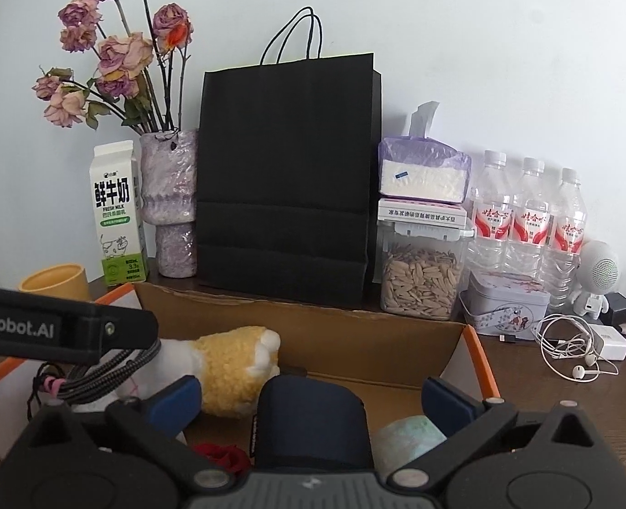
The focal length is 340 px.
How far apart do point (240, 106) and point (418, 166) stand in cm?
25.2

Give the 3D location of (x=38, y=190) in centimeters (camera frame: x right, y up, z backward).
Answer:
(-82.3, 22.8, -76.8)

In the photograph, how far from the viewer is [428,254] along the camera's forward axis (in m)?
0.40

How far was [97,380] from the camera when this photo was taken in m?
0.17

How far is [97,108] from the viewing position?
436 millimetres

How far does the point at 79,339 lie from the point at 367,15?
0.56 m

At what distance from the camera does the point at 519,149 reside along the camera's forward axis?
42.3 cm

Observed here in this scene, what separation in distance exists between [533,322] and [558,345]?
1.88 inches

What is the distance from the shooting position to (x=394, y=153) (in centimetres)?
35.9

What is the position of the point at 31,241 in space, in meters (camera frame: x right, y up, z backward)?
(-0.933, 0.082, -0.843)

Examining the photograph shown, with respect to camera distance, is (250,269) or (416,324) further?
(250,269)

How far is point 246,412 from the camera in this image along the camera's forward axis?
208mm

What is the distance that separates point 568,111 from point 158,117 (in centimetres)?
63.4

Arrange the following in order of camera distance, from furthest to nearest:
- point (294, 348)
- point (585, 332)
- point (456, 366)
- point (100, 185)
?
point (100, 185), point (585, 332), point (294, 348), point (456, 366)

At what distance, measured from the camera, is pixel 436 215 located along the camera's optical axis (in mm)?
346

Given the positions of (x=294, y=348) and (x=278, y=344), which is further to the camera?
(x=294, y=348)

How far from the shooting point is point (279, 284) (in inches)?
18.49

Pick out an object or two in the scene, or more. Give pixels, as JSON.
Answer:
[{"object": "navy pouch", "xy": [313, 424]}]
